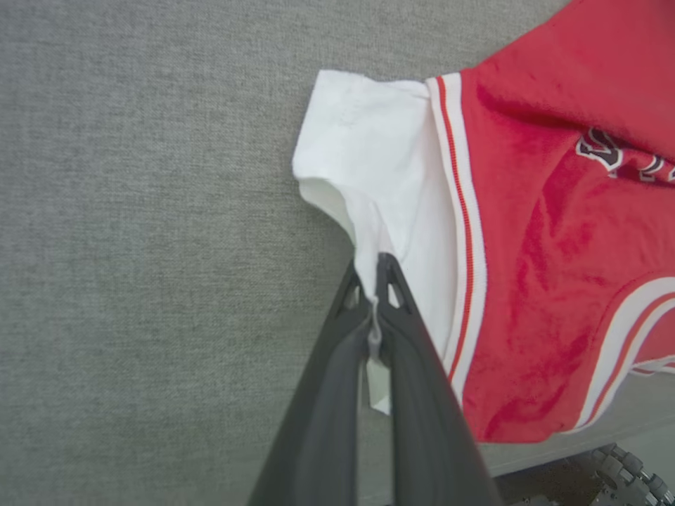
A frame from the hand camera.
[INFO] lens-to-spot at <255, 37> distance (millimetres): 139
[INFO] 3D distance between the garment @ <566, 232> and the spot at <43, 292> (millimetres): 219
[INFO] true distance the wheel @ <623, 471> to the spot at <255, 37> (millimetres): 577
[INFO] camera-nearest of the wheel @ <623, 471> and the spot at <536, 184>: spot at <536, 184>
[INFO] camera depth of the garment @ <566, 232> (millimetres): 163
[INFO] camera depth of the spot at <22, 224> (millimetres): 118
